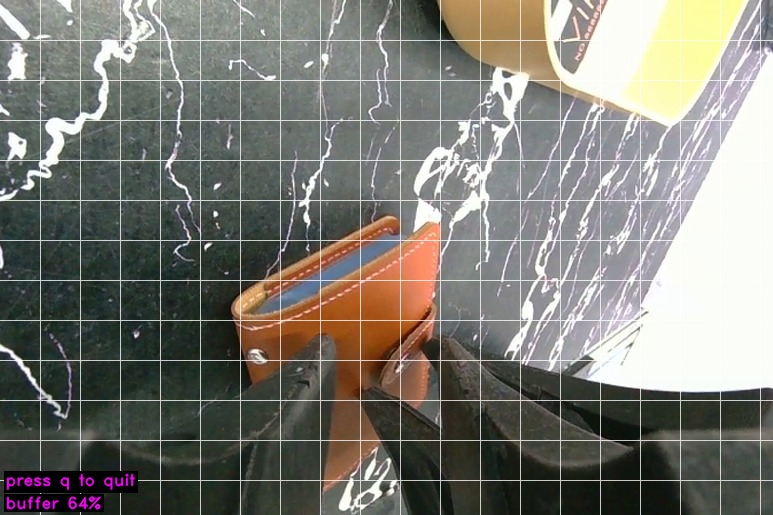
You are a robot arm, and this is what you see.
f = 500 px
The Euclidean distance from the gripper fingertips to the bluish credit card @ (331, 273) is 3 cm.
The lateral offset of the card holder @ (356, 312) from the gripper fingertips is 1 cm left.
